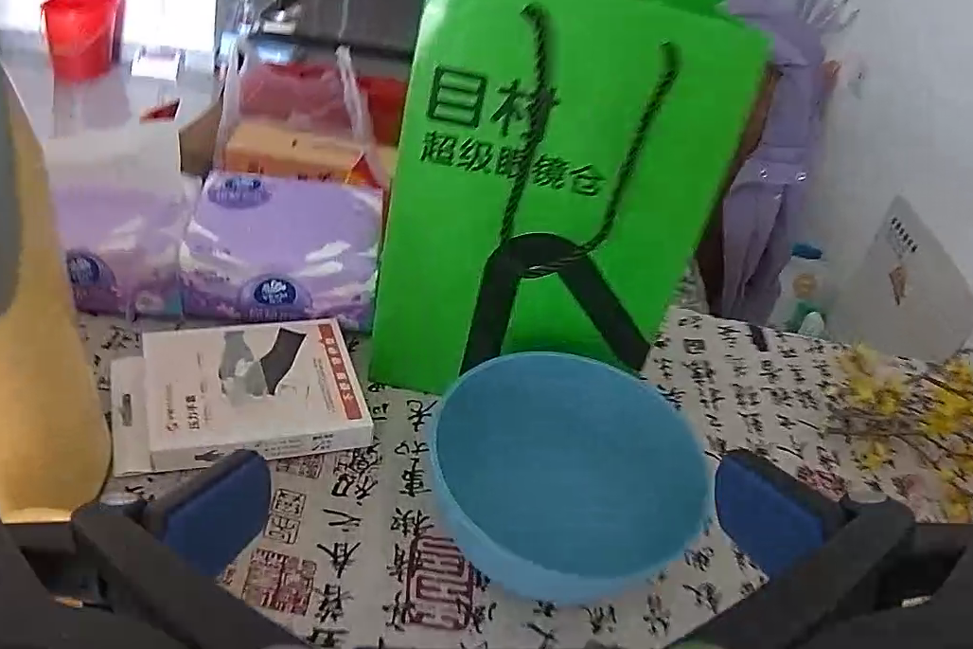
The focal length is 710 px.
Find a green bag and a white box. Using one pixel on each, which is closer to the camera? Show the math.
Green bag: pixel (578, 98), depth ≈ 33.3 cm
White box: pixel (274, 388), depth ≈ 39.0 cm
Comparison: 33.3 < 39.0
Answer: green bag
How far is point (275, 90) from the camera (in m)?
1.177
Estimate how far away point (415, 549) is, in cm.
35.4
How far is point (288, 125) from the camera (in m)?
1.173
